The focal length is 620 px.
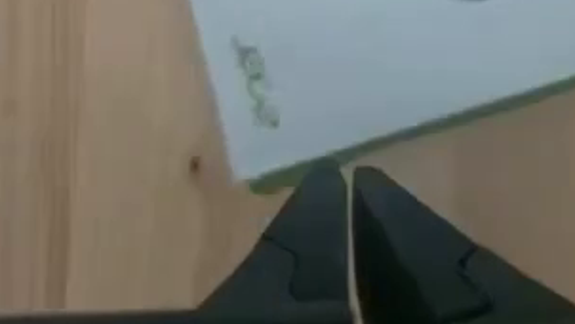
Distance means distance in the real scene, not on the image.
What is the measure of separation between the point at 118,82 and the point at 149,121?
0.012 m

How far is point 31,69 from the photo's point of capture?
0.488 feet

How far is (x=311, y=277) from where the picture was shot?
68 mm

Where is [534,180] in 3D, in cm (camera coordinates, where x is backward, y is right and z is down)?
(-15.4, 6.2, 0.4)

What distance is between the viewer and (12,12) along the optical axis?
149 mm

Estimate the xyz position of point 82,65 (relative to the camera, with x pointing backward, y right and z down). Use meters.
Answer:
(-0.149, -0.050, -0.024)

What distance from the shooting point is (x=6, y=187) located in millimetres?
148

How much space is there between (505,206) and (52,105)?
0.114m

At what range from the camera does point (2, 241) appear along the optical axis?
0.148 meters

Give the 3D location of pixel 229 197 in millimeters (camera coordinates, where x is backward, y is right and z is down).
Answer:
(-150, -14, 8)

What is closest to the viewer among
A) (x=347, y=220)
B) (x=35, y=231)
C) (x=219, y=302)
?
(x=219, y=302)

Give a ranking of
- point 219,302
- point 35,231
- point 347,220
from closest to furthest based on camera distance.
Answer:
point 219,302 → point 347,220 → point 35,231

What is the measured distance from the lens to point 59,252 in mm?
148

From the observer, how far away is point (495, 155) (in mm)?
154

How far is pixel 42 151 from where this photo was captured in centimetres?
14.8

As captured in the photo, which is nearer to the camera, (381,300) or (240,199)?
(381,300)

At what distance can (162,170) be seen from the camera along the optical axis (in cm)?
15.0

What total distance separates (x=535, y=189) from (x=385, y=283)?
91 mm

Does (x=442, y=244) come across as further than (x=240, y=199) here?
No

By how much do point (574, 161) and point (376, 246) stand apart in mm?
96

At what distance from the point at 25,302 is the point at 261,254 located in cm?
9.8

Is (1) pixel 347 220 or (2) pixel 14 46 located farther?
(2) pixel 14 46

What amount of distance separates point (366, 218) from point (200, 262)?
2.88 inches
